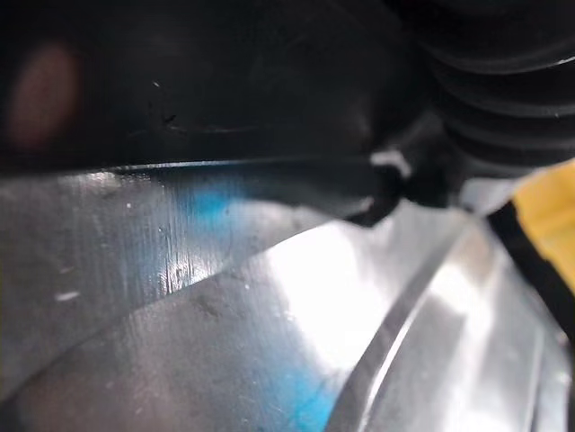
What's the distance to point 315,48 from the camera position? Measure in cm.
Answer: 6.7
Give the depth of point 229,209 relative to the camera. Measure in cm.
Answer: 7.6
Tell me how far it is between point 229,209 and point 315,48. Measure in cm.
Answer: 4.6
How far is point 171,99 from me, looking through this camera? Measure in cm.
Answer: 6.4
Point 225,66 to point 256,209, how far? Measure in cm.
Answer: 3.7
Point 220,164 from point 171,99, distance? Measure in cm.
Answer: 1.9
